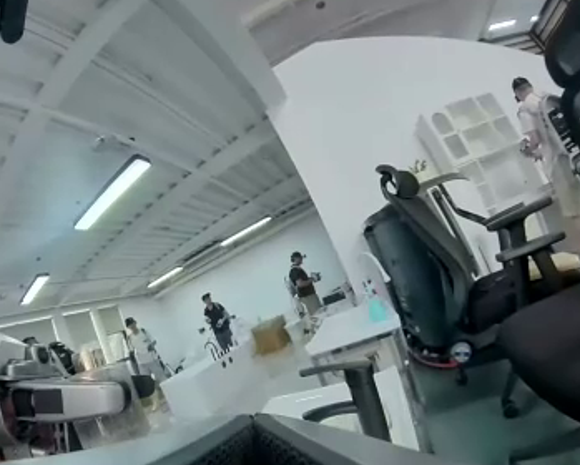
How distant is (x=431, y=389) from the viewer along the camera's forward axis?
1.129m

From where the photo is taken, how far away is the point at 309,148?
2.273 metres

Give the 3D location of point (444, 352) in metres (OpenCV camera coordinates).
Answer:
(0.945, 0.662, 1.275)

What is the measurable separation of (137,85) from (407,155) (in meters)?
2.572

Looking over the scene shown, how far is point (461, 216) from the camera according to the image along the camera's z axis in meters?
1.389

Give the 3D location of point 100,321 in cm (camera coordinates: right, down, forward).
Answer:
(-387.6, 167.3, 399.6)

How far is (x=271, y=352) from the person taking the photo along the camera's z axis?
189.24 inches

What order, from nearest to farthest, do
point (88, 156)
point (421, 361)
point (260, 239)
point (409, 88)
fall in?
1. point (421, 361)
2. point (88, 156)
3. point (409, 88)
4. point (260, 239)

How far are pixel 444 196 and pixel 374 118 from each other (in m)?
1.739

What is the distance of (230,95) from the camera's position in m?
2.282

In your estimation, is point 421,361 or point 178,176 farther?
point 178,176

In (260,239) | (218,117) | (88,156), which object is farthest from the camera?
(260,239)

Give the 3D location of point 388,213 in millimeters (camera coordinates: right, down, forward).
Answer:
(590, -127, 1514)

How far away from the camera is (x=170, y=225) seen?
391.6cm

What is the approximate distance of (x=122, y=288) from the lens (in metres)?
4.310

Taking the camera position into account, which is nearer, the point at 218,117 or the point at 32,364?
the point at 32,364

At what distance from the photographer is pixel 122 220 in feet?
10.207

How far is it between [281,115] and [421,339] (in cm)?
216.9

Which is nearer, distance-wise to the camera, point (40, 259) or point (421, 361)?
point (421, 361)

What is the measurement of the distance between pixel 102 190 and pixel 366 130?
2.777 metres

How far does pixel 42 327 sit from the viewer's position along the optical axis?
3113mm

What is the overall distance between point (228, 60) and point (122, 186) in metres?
1.442

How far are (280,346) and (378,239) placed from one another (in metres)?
4.004
